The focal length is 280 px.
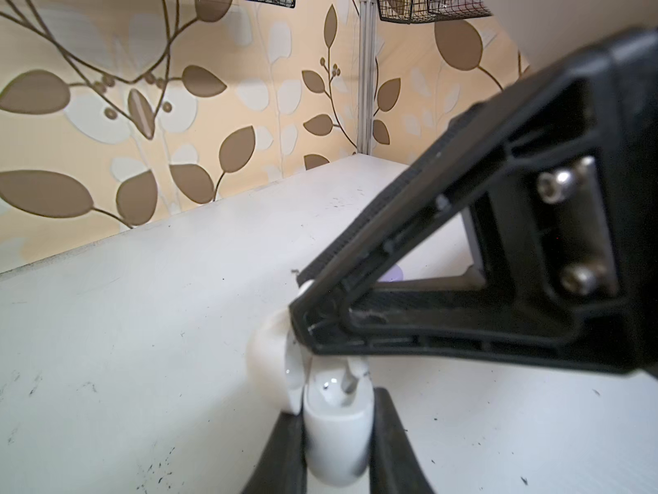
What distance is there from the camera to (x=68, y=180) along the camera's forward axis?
0.47 metres

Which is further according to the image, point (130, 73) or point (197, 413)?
point (130, 73)

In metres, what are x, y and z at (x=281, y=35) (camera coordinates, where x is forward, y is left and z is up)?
(0.624, 0.107, 0.445)

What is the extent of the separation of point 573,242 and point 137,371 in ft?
1.15

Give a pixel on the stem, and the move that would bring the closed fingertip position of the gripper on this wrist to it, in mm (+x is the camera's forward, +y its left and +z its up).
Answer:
(358, 366), offset (-10, -6, 17)

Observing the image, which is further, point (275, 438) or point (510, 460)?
point (510, 460)

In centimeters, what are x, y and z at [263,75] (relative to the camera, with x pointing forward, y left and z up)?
(62.8, 14.7, 36.2)

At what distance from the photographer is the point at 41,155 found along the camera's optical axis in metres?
0.44

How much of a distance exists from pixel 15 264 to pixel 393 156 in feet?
2.88

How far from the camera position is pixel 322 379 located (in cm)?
8.1

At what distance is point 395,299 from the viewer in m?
0.08

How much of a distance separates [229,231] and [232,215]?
65 millimetres

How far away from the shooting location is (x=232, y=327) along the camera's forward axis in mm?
322

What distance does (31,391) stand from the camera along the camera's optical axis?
271mm

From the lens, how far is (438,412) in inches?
9.20

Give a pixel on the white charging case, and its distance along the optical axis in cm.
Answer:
(338,436), 7.2 cm

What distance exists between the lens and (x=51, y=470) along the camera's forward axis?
21.7cm

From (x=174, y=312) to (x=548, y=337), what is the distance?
376 mm

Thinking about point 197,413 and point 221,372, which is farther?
point 221,372
